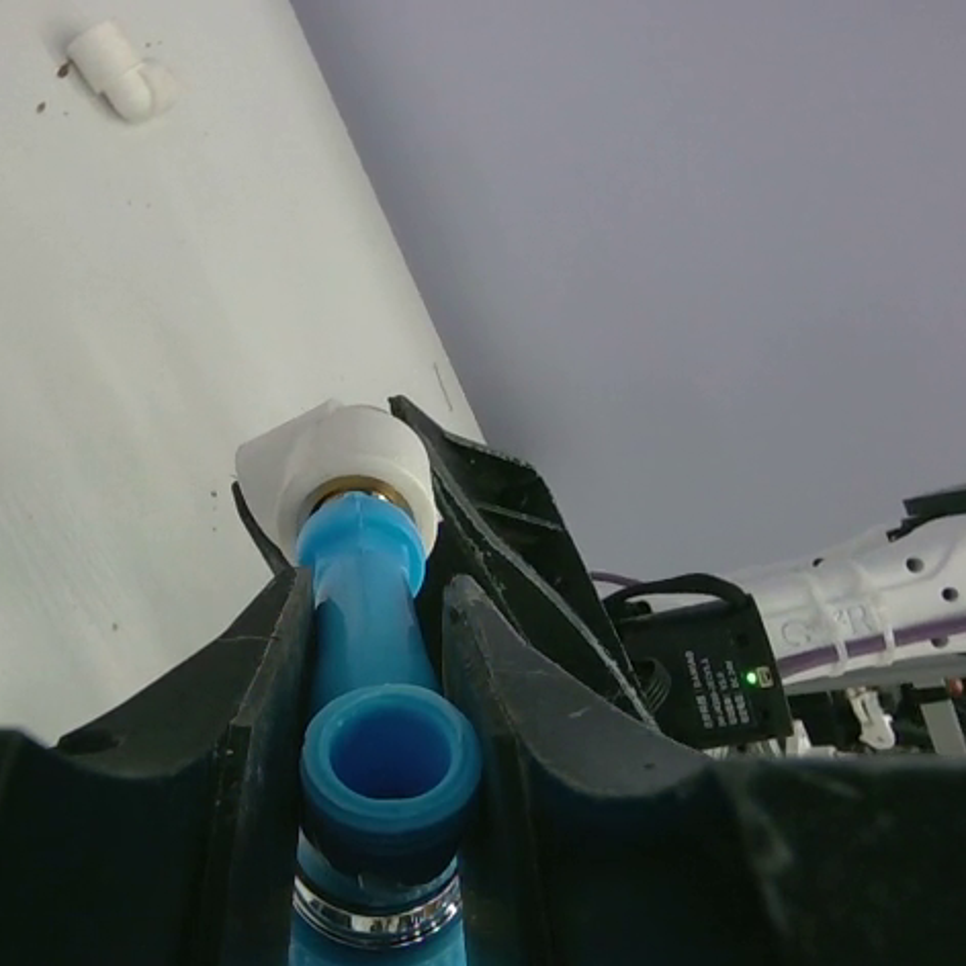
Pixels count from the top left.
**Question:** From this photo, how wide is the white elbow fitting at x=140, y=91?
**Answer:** About 3.3 cm.

